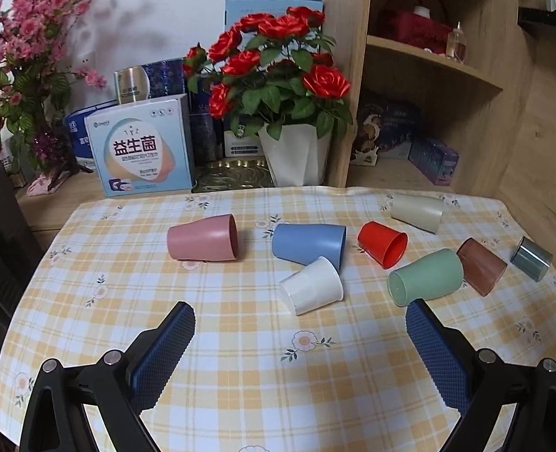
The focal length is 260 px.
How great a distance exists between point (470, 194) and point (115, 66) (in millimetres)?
1202

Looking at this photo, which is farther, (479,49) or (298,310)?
(479,49)

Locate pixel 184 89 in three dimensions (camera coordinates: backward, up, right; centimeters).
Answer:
(-58.5, 35.2, -24.9)

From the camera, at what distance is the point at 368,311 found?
0.336 m

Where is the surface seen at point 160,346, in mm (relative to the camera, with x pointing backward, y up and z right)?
(-80, -43, -43)

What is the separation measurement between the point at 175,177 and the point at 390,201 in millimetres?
523

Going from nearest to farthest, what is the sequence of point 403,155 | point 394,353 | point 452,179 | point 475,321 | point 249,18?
point 394,353, point 475,321, point 249,18, point 452,179, point 403,155

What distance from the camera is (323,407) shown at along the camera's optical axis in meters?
0.233

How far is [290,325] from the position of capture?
1.060 feet

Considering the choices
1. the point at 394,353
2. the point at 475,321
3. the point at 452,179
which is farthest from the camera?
the point at 452,179

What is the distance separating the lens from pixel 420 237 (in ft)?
1.526

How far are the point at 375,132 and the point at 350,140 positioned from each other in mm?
266

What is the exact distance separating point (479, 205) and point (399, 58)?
1.767 feet

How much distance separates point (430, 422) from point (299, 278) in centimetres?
25.0

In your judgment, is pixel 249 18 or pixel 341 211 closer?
pixel 249 18

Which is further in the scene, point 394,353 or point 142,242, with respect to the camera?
point 142,242

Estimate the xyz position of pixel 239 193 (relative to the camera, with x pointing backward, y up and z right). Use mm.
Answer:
(-572, 72, -85)

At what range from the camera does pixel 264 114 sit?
47.7cm

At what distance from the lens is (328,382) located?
0.848 ft

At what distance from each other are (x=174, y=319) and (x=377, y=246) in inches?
13.90

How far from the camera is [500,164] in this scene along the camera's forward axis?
0.542 m

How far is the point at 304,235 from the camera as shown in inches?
14.80

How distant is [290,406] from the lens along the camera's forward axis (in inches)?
9.29
